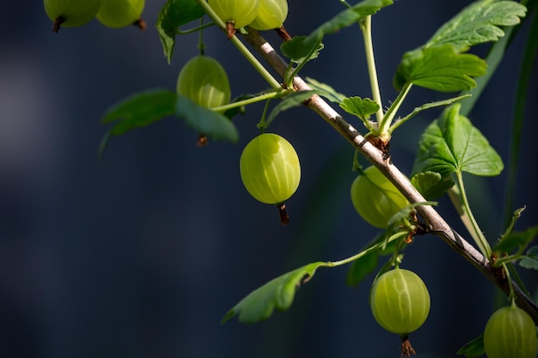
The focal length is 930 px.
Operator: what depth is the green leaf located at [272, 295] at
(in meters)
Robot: That's 0.232 metres.
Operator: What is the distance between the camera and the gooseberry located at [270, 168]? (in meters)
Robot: Roughly 0.249 metres.
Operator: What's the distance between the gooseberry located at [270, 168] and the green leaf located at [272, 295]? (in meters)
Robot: 0.036 metres
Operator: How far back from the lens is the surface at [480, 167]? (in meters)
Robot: I'd estimate 0.297 metres.
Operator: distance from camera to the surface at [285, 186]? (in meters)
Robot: Around 0.254 metres.
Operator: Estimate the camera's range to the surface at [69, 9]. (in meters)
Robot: Maybe 0.250 metres.
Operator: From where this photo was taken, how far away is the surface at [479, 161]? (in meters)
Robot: Looks like 0.298 metres.
